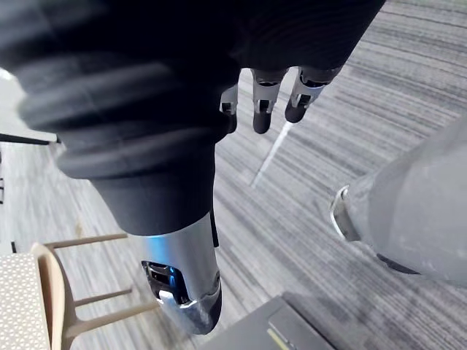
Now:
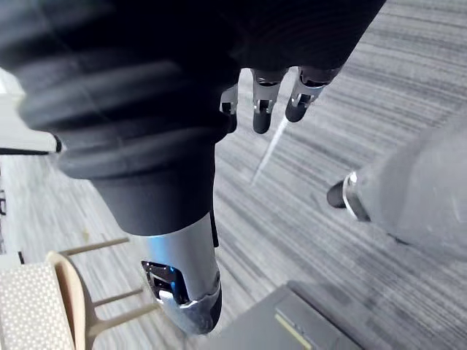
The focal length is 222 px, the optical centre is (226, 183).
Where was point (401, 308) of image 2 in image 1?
[403, 329]
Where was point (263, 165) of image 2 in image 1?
[265, 167]
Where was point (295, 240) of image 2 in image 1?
[293, 248]
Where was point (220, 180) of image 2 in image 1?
[220, 180]
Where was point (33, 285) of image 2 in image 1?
[13, 277]
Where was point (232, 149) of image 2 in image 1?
[233, 149]
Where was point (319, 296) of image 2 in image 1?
[315, 310]
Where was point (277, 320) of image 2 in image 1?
[269, 335]
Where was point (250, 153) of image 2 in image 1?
[252, 154]
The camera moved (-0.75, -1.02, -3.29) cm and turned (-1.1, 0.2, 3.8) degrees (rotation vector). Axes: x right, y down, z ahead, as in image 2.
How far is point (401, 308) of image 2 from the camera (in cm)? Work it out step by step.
Same point in image 1: (403, 329)
Lens distortion: small
With the camera's turn undone = (403, 329) rotated by (1.1, -0.2, -3.8) degrees = (409, 311)
Parallax in x = 409 - 401 = 8 px, too small to triangulate
Estimated depth ≈ 47.0 cm
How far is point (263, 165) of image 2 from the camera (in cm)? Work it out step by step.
Same point in image 1: (265, 167)
Lens distortion: small
With the camera's turn undone = (265, 167) rotated by (1.1, -0.2, -3.8) degrees = (263, 160)
Parallax in y = 160 - 165 = -5 px, too small to triangulate
Estimated depth ≈ 68.9 cm
